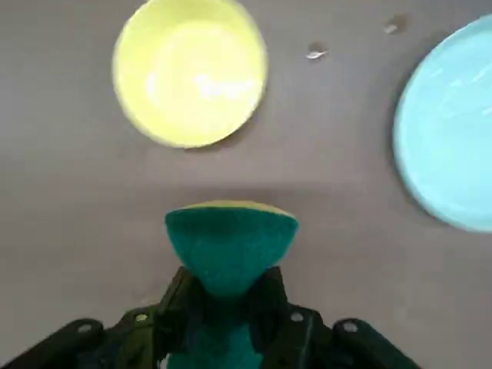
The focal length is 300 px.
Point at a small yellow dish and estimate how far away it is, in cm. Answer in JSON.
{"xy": [190, 57], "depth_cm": 26.7}
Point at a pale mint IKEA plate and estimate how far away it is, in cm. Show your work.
Position in the image: (443, 119)
Edges: (442, 41), (442, 220)
Apparent span = 220 - 41 = 179 px
Real span ≈ 15.4 cm
Depth = focal length × real span / apparent span = 300 × 15.4 / 179 = 25.8 cm
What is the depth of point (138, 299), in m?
0.31
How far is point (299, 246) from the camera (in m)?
0.30
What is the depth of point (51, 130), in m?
0.29
